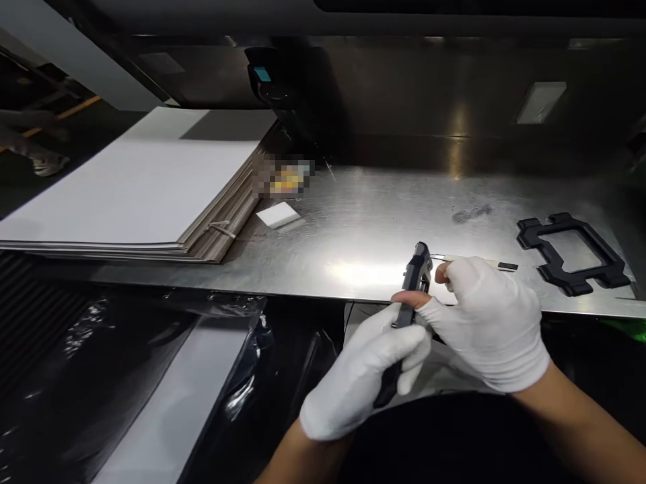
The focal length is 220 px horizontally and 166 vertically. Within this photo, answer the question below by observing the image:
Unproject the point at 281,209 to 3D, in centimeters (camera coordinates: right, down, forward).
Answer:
(-7.4, -8.6, 50.8)

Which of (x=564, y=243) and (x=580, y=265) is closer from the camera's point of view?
(x=580, y=265)

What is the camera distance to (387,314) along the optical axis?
0.689 ft

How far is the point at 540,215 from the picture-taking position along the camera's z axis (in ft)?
0.994

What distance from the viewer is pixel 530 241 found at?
0.273m

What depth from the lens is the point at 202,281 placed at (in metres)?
0.500

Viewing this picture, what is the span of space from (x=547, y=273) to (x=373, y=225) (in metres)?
0.326

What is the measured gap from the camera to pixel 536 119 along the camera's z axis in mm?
338

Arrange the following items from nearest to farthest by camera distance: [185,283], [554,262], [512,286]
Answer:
[512,286]
[554,262]
[185,283]

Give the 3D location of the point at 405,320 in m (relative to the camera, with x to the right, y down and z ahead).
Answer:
(0.073, 0.099, 0.198)

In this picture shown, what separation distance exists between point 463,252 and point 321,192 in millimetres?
361

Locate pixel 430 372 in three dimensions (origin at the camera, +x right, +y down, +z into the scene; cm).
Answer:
(17.9, 31.2, 35.6)

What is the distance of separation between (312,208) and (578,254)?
526 millimetres

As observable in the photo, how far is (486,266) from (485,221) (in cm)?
26.2

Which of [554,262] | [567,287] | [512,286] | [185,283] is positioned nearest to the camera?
[512,286]

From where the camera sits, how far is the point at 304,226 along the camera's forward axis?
0.489m

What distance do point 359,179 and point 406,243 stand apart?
26.0 centimetres

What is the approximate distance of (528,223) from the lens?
0.292m

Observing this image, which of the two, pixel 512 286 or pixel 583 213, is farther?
pixel 583 213

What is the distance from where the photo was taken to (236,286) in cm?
47.1

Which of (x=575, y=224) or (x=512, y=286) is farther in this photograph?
(x=575, y=224)

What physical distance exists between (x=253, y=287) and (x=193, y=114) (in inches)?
22.74

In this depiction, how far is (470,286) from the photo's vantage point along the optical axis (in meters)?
0.137
